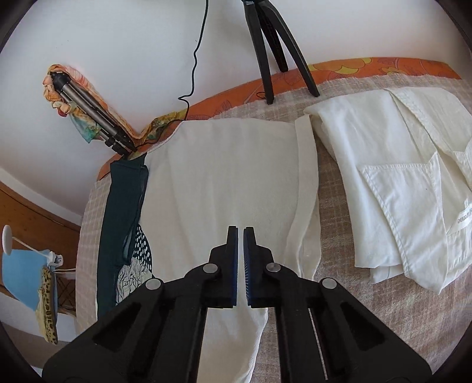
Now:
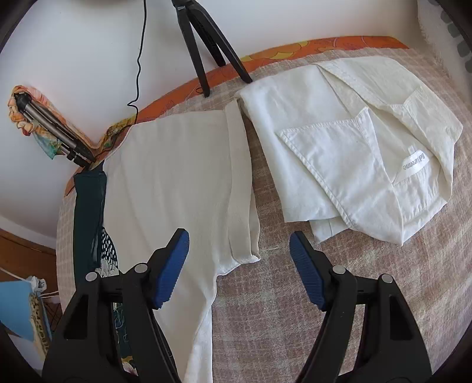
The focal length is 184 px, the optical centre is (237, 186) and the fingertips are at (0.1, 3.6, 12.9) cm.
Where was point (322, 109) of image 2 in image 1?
[399, 146]
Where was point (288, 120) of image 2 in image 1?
[368, 154]
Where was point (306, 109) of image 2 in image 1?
[385, 144]
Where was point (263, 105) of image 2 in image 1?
[344, 131]
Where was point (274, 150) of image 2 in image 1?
[356, 189]
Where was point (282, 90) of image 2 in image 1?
[360, 116]
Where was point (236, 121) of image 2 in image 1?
[307, 140]
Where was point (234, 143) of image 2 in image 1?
[303, 164]
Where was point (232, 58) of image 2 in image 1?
[301, 66]
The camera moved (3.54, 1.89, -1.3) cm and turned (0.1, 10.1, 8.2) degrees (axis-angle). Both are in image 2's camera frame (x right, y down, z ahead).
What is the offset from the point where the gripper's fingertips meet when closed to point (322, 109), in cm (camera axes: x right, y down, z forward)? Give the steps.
In image 1: (399, 146)
Lens distortion: too large to triangulate
Depth: about 14.7 cm
Right of the camera: about 8.0 cm
Down from the camera: about -7.3 cm
Offset = (right, down, depth) - fingertips = (8.0, -7.3, 14.7) - (0.1, 3.6, 12.9) = (7.9, -10.9, 1.8) cm
Is that point where the fingertips would close? no
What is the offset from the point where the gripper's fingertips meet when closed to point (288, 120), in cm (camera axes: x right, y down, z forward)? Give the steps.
In image 1: (368, 154)
Lens distortion: too large to triangulate
Depth: about 14.9 cm
Right of the camera: about 4.5 cm
Down from the camera: about -5.9 cm
Offset = (right, down, depth) - fingertips = (4.5, -5.9, 14.9) - (0.1, 3.6, 12.9) = (4.4, -9.5, 2.0) cm
Is that point where the fingertips would close? no
